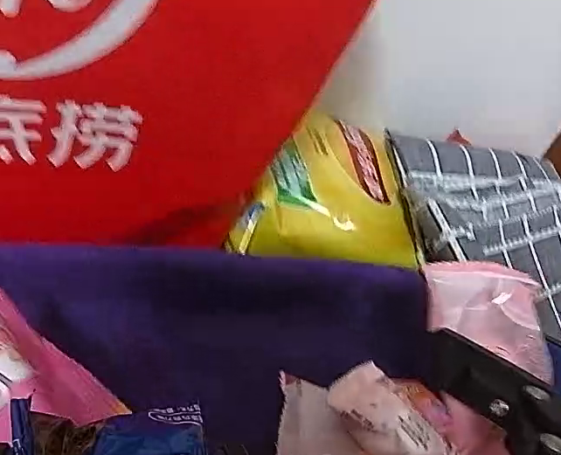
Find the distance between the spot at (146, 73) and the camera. 16.6 centimetres
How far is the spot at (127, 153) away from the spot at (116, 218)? 3.4 centimetres
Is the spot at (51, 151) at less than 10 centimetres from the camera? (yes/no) no
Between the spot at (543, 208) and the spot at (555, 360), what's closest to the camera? the spot at (555, 360)
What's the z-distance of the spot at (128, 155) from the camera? 18.7 centimetres
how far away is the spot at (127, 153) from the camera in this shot 18.7 centimetres
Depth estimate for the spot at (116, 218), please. 20.8 centimetres
